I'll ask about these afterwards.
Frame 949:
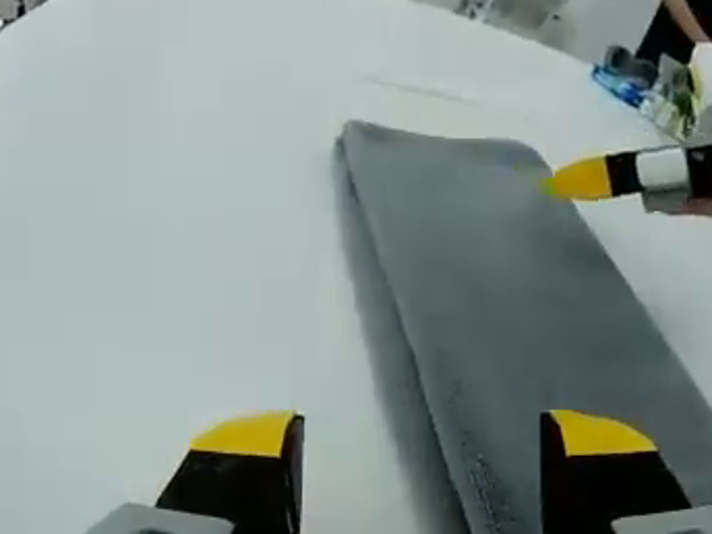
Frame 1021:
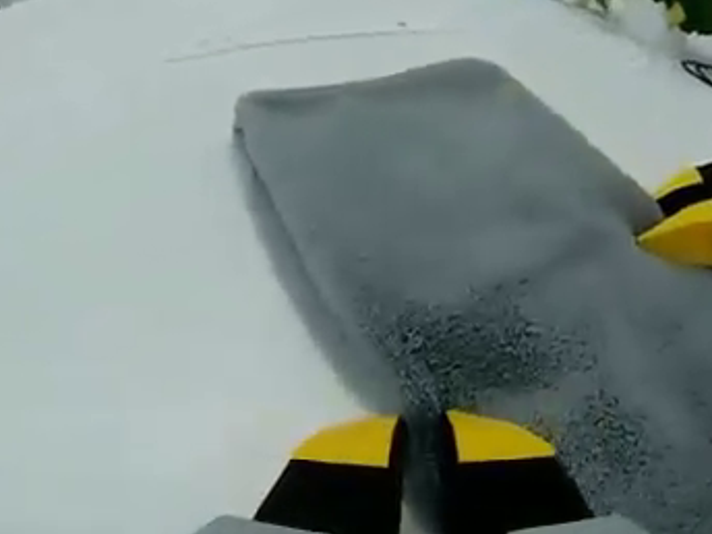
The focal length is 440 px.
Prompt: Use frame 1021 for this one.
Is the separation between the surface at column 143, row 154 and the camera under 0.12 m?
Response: No

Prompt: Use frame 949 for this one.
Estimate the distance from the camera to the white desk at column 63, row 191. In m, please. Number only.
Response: 0.217

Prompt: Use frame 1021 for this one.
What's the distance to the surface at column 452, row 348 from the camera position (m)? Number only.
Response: 0.130

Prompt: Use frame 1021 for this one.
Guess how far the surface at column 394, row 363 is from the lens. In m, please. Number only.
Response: 0.129

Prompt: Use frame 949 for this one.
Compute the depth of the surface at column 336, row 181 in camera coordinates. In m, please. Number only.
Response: 0.292

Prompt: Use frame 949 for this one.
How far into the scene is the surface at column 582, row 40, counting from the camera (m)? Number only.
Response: 2.532

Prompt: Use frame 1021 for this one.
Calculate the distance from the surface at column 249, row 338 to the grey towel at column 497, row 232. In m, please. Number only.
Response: 0.101

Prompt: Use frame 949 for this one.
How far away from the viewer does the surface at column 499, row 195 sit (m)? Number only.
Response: 0.306

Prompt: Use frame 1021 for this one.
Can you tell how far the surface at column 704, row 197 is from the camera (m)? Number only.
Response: 0.175

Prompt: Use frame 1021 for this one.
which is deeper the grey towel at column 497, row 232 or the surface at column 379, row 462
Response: grey towel at column 497, row 232

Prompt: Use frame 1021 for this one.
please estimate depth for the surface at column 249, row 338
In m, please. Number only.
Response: 0.152

